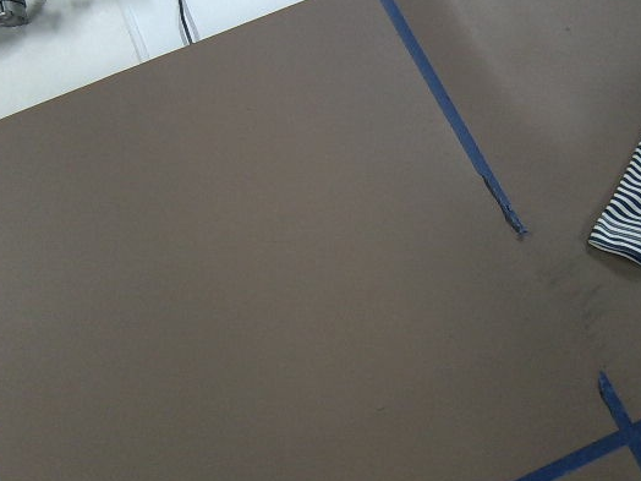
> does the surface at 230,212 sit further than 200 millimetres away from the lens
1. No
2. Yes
2
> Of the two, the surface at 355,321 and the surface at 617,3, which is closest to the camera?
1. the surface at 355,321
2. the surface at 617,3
1
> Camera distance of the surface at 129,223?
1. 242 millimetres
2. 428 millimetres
2
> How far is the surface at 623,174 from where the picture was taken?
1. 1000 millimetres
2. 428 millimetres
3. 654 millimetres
2
